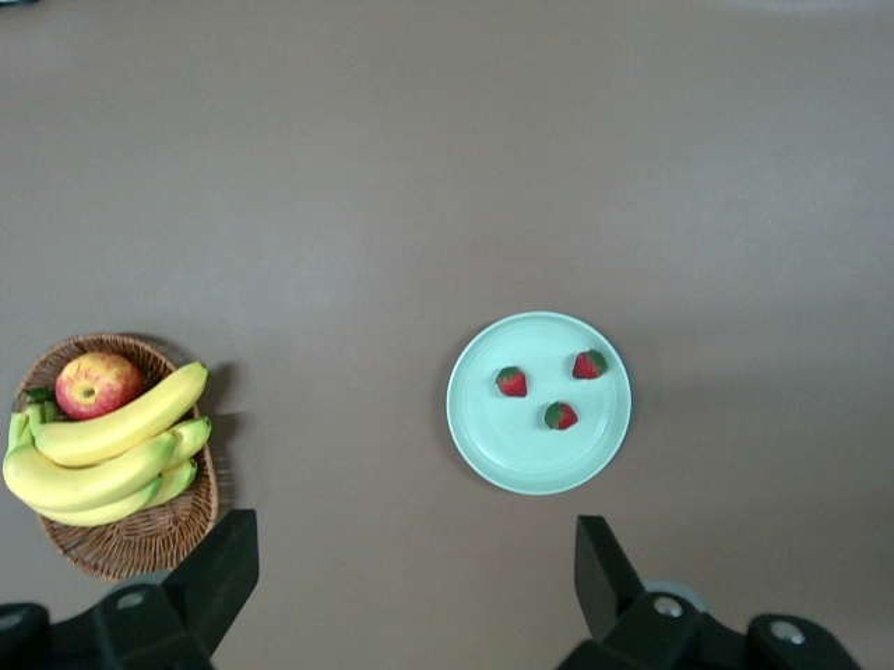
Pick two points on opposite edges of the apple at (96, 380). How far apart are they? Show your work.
Physical size: about 6.4 cm
Edges: (84, 353), (109, 411)
Size in the image = sqrt((109 - 84)^2 + (411 - 353)^2) = 63 px
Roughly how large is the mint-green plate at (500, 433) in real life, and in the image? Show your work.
Physical size: about 20.2 cm
Edges: (539, 311), (539, 494)
Size in the image = 494 - 311 = 183 px
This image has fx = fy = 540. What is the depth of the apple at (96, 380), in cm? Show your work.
Depth = focal length * physical size / size in the image = 540 * 6.4 / 63 = 54.9 cm
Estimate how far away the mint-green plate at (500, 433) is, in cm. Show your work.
Depth = focal length * physical size / size in the image = 540 * 20.2 / 183 = 59.6 cm
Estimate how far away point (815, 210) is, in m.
0.590
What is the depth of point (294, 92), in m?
0.585
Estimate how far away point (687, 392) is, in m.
0.605
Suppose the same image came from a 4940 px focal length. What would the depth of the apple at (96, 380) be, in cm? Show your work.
Depth = focal length * physical size / size in the image = 4940 * 6.4 / 63 = 501.8 cm
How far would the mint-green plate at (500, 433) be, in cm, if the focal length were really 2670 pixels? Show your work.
Depth = focal length * physical size / size in the image = 2670 * 20.2 / 183 = 294.7 cm
